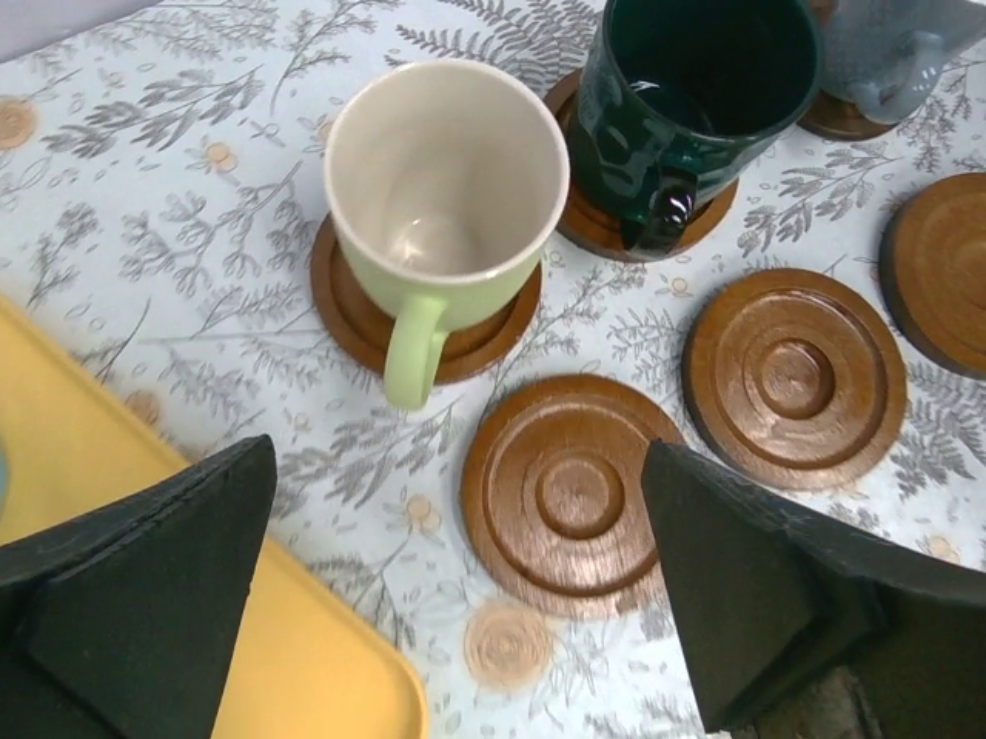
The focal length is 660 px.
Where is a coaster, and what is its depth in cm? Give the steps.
Location: (558, 527)
Opposite edges: (551, 613), (583, 375)
Size in pixels = √((583 − 551)² + (613 − 375)²) = 240 px
Actual size ≈ 10.8 cm
Distance = focal length × actual size ÷ size in pixels = 660 × 10.8 ÷ 240 = 29.7 cm
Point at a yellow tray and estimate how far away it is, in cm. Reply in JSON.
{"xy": [327, 684], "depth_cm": 28.2}
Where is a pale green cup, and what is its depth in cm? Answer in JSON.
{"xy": [444, 153], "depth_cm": 26.8}
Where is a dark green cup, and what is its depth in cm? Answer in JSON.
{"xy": [698, 83], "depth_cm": 32.3}
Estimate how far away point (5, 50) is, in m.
0.326
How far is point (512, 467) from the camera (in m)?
0.300
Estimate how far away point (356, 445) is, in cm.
30.6
